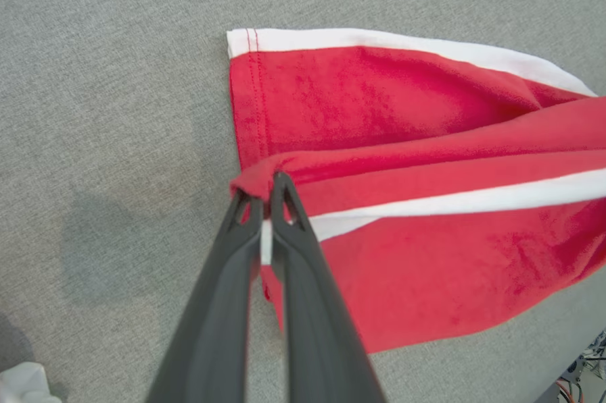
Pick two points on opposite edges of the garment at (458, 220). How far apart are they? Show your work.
True size ≈ 20.2 cm
Edges: (458, 42), (458, 335)
Size in the image = 335 − 42 = 293 px
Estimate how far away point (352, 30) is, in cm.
21.1
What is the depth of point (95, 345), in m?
0.178
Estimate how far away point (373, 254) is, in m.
0.208
